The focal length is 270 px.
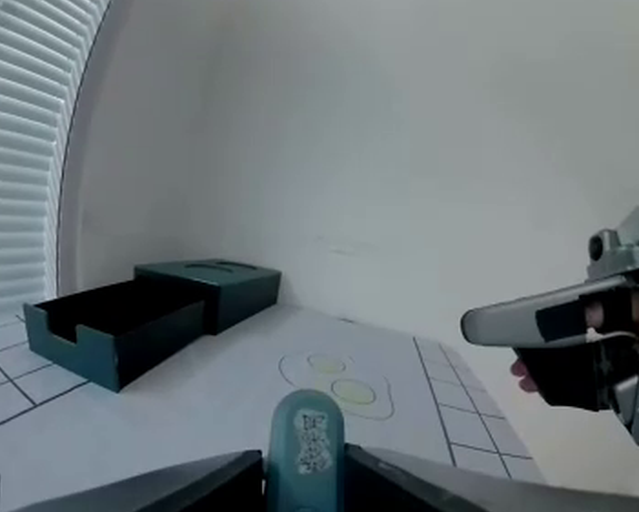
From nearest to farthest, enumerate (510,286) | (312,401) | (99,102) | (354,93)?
(312,401) → (99,102) → (510,286) → (354,93)

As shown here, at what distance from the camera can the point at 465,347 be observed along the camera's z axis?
1.547ft

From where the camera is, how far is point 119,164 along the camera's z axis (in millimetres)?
386

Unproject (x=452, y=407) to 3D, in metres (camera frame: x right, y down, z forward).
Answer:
(0.141, 0.149, 0.241)

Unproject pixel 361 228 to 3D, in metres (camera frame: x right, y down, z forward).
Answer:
(0.077, -0.051, 0.516)

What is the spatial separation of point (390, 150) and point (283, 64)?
0.294 metres

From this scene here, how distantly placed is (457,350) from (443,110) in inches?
17.80

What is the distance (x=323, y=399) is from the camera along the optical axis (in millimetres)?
98

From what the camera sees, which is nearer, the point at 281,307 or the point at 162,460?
the point at 162,460

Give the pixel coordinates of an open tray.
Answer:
[102, 330]

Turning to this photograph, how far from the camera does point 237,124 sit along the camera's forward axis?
1.839ft

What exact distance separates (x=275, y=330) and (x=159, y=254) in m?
0.305

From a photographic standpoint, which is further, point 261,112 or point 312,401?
point 261,112

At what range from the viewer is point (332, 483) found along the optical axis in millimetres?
76

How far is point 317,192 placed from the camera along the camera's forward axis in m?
0.532

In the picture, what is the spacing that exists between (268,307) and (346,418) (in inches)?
12.52

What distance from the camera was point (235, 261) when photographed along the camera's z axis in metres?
0.553

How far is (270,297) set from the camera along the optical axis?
0.495m
